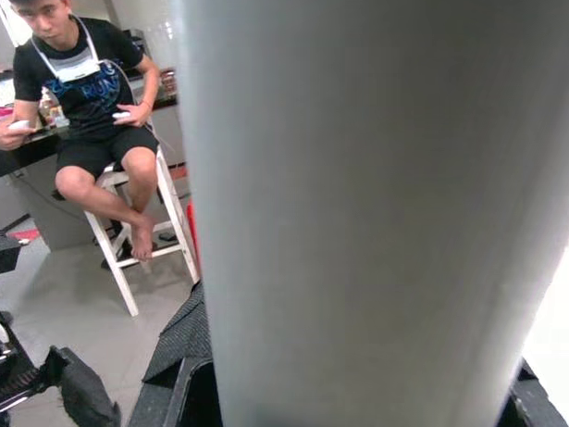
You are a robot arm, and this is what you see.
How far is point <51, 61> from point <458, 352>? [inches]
They're about 59 in apart.
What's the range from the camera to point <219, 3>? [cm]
4 cm.
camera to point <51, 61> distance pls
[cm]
Looks like 121 cm.
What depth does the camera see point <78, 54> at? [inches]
Close to 48 in.
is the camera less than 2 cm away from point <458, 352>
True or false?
False.
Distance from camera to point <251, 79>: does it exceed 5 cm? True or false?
False.
